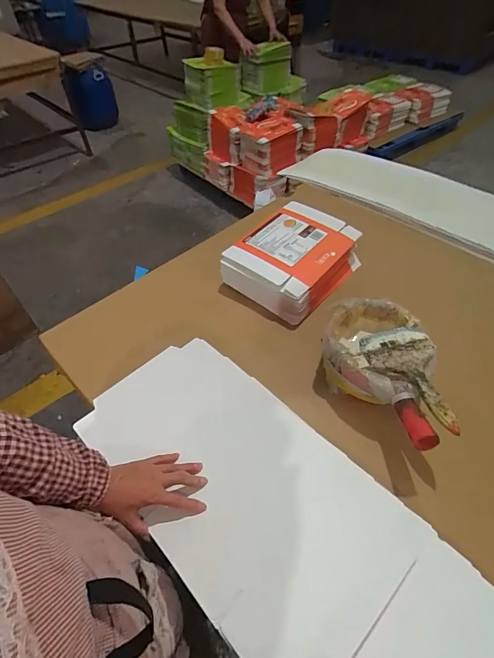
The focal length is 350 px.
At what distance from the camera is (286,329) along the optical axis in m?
0.817

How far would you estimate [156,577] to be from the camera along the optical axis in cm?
47.6

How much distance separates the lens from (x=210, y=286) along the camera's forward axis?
886 millimetres

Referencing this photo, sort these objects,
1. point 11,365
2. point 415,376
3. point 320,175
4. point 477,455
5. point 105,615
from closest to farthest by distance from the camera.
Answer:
point 105,615 → point 415,376 → point 477,455 → point 320,175 → point 11,365

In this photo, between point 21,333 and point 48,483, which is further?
point 21,333

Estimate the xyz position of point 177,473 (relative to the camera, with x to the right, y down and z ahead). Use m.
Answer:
(-0.107, 0.221, 0.542)

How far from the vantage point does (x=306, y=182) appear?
4.343 feet

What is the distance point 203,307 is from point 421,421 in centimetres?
54.0

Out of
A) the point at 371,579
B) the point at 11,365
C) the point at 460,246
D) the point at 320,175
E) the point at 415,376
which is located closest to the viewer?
the point at 371,579

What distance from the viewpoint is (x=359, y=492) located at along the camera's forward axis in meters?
0.559

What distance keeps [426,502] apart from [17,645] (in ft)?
2.062

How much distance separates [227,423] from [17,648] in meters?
0.486

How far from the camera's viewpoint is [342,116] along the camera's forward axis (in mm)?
2459

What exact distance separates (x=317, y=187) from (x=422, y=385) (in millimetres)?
887

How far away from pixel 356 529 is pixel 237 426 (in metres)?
0.249

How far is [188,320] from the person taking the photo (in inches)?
33.84

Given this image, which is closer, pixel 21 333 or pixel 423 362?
pixel 423 362

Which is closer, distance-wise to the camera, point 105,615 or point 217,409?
point 105,615

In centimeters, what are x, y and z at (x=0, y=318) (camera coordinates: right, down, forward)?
(-114.1, -4.6, 163.8)

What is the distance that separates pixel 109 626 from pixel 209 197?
280.5 centimetres

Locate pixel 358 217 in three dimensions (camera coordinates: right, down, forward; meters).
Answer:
(0.336, -0.334, 1.062)

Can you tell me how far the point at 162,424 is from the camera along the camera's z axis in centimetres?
64.4

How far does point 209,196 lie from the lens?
2780 millimetres
